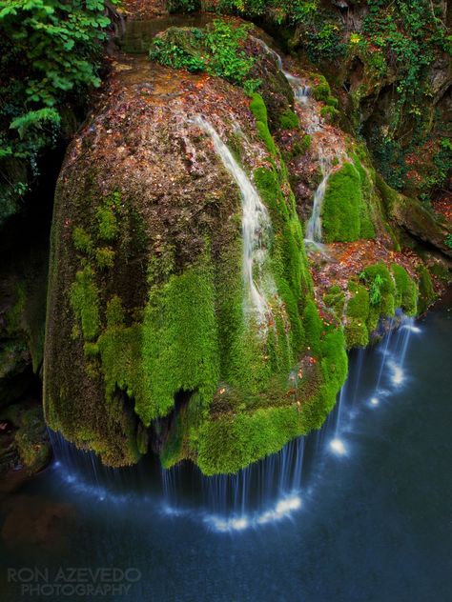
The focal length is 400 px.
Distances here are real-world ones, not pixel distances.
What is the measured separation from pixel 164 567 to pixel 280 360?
144 inches

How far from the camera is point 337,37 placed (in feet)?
38.2

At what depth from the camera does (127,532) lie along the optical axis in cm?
667

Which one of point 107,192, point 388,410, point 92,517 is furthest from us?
point 388,410

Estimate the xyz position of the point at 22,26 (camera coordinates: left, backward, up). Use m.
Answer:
(2.79, -5.52, 3.77)

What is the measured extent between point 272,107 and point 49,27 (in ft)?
17.3

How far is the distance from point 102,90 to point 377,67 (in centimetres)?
885

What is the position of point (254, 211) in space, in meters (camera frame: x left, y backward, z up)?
(-0.45, -6.39, 1.42)

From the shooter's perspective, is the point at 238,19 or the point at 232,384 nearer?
the point at 232,384

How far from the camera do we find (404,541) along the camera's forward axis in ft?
21.2

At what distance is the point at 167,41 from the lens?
7379 millimetres

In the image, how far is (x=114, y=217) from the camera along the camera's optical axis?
5.81 m

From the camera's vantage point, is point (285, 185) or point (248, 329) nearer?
point (248, 329)

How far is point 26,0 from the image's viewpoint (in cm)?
508

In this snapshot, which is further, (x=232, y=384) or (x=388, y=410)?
(x=388, y=410)

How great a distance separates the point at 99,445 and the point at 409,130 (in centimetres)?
1358

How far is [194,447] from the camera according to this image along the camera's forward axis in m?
6.00

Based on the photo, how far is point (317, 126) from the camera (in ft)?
33.7

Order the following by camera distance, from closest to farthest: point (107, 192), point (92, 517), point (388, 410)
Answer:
1. point (107, 192)
2. point (92, 517)
3. point (388, 410)

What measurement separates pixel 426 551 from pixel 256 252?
5413 millimetres

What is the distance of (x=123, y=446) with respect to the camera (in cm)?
629

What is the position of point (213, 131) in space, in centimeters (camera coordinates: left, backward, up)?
(20, -639, 269)

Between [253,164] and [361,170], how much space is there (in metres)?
4.97
